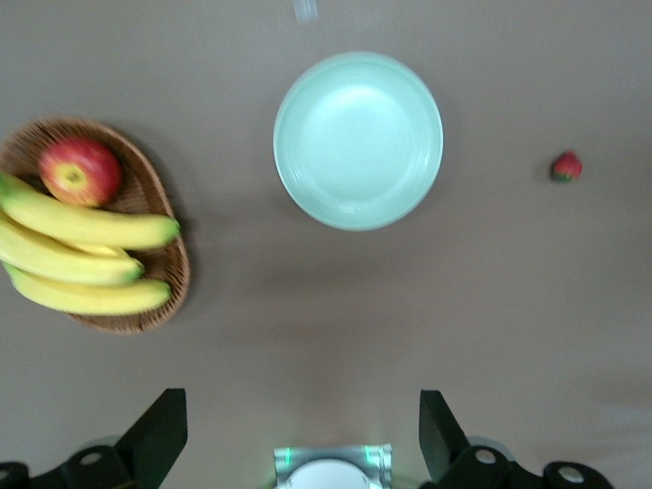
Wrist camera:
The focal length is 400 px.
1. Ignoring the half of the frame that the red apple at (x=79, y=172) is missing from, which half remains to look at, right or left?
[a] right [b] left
b
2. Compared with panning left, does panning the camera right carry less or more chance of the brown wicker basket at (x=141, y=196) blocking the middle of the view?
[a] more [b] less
b
